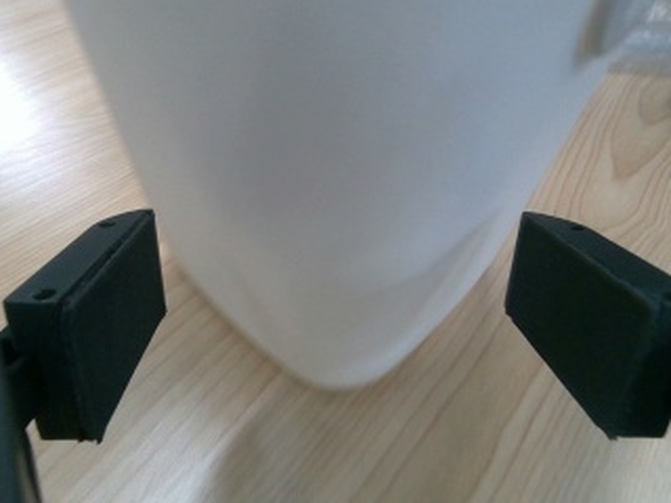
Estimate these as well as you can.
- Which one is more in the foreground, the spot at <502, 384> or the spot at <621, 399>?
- It looks like the spot at <621, 399> is nearer.
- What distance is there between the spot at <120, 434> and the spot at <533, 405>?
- That's roughly 128 mm.
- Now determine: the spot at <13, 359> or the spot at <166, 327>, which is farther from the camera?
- The spot at <166, 327> is the farther one.
